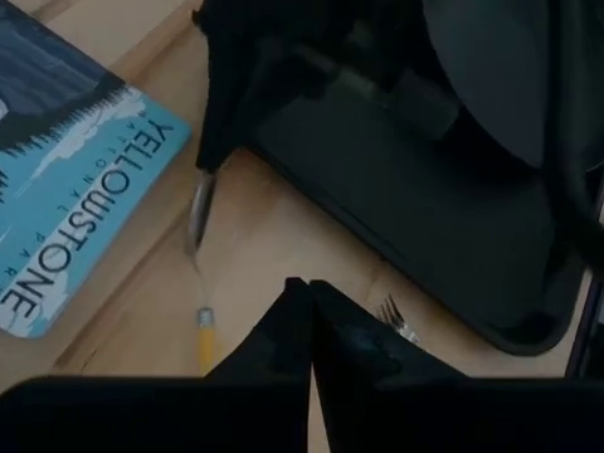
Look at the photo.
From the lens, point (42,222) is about 8.2 inches away.
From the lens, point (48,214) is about 8.3 inches away.
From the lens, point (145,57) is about 10.3 inches away.
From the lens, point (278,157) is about 10.5 inches away.
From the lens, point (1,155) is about 8.2 inches away.
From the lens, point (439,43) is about 15.0 inches away.
